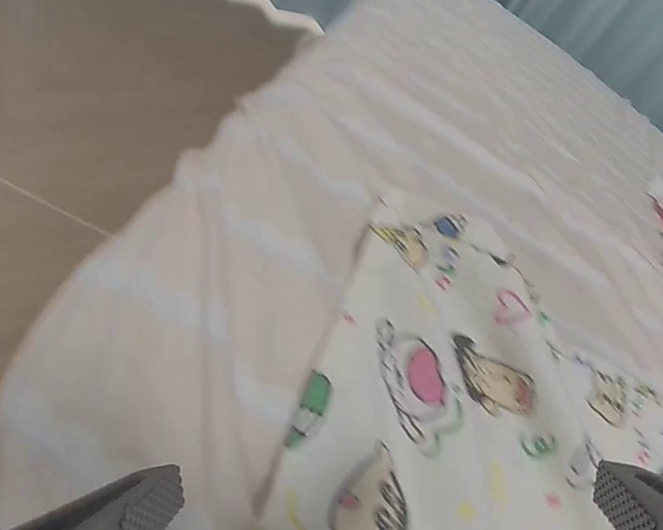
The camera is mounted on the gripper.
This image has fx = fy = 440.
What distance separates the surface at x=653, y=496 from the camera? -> Approx. 6.3cm
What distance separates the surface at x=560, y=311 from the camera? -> Approx. 30.3cm
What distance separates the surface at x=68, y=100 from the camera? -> Approx. 79.9cm
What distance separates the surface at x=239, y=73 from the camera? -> Approx. 107.5cm
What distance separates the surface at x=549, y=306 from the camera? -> Approx. 30.1cm
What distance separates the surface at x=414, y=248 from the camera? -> Approx. 27.5cm
